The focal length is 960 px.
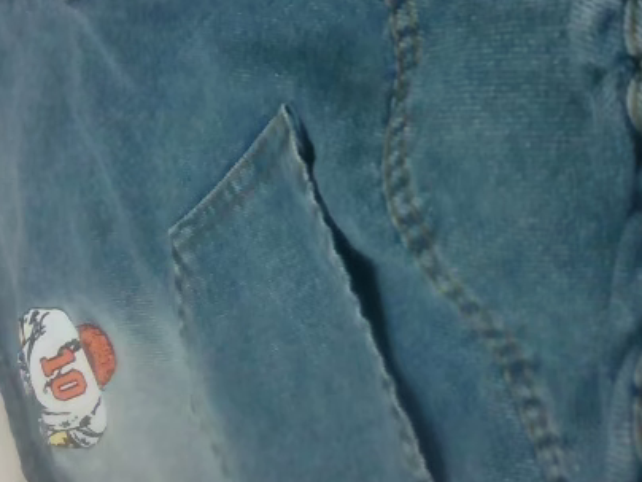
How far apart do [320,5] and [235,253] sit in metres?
0.088

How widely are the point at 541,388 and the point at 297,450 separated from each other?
0.112m

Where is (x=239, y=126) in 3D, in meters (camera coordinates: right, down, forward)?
(-0.022, -0.030, 0.257)

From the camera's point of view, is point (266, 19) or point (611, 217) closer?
point (611, 217)

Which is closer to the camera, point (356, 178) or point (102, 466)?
point (356, 178)

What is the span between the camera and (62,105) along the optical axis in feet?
1.132

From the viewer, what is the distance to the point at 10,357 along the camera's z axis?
1.692 feet

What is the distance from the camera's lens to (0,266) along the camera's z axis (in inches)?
18.97

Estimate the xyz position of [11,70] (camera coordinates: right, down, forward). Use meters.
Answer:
(-0.116, -0.064, 0.371)

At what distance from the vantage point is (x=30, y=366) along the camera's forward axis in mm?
432

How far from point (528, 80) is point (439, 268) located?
4.4 cm

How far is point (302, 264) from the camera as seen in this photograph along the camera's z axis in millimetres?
247

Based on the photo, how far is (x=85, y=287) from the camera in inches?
14.83

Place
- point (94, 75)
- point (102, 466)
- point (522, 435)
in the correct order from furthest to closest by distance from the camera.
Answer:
point (102, 466) > point (94, 75) > point (522, 435)

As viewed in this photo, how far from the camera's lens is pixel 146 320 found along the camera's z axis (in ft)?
1.130

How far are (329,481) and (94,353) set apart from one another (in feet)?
0.497

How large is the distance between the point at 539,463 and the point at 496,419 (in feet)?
0.040

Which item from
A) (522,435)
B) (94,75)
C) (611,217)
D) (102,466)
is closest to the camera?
(611,217)

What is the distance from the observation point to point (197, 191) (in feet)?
0.945

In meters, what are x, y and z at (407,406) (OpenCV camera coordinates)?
(0.020, 0.038, 0.221)

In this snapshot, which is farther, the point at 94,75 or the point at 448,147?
the point at 94,75

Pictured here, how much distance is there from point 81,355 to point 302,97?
20.7 cm

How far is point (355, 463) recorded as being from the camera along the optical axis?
0.251 metres
